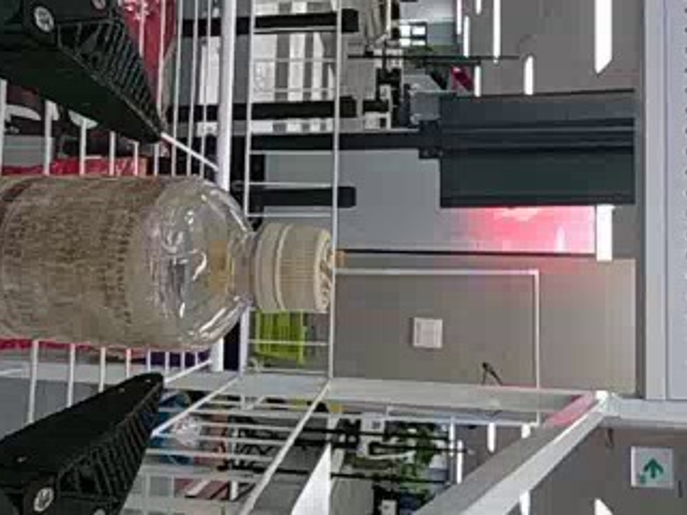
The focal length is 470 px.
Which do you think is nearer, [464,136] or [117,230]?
[117,230]

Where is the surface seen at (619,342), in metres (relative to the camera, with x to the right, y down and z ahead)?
(1.111, 0.342, 1.860)

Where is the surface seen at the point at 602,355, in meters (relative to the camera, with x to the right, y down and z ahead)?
(1.043, 0.394, 1.865)

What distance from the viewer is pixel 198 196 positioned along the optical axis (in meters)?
0.156

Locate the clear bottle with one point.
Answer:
(110, 262)

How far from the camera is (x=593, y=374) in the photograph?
1.865m

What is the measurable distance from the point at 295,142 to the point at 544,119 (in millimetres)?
710

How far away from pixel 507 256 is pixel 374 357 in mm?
712

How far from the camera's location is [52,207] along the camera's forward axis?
150 millimetres

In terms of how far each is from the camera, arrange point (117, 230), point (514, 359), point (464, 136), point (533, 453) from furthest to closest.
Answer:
point (514, 359), point (464, 136), point (533, 453), point (117, 230)

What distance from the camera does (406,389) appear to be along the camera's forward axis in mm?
378

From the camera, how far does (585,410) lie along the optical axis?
12.14 inches

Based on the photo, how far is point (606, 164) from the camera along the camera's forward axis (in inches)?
51.57

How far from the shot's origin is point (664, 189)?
1.162 ft

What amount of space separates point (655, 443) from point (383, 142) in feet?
8.410

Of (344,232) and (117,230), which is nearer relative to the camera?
(117,230)

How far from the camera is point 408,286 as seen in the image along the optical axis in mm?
2009

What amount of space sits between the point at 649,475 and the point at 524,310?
5.179 ft
